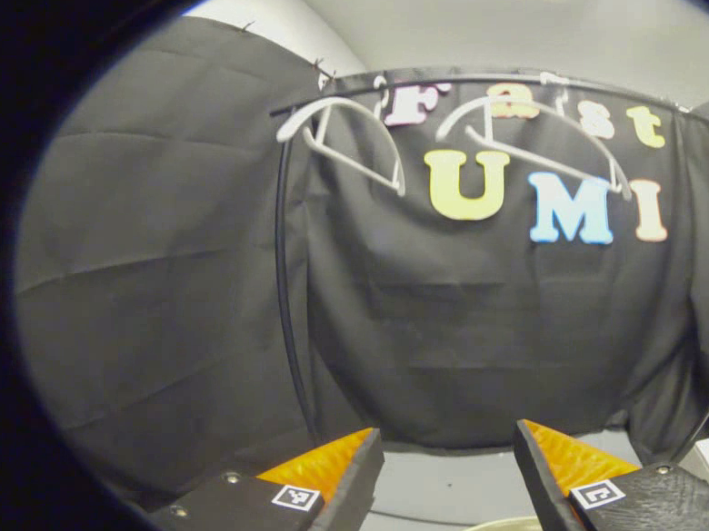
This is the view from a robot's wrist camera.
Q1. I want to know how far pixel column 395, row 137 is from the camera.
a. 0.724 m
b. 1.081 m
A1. b

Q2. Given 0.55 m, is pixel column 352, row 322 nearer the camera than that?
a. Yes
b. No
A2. b

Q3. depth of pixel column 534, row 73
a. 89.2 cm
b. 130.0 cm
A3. a

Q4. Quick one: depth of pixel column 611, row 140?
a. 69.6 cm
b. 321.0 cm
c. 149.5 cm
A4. a

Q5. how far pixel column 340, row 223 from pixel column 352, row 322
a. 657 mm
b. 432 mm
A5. b

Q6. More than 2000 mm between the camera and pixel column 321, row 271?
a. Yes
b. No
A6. b

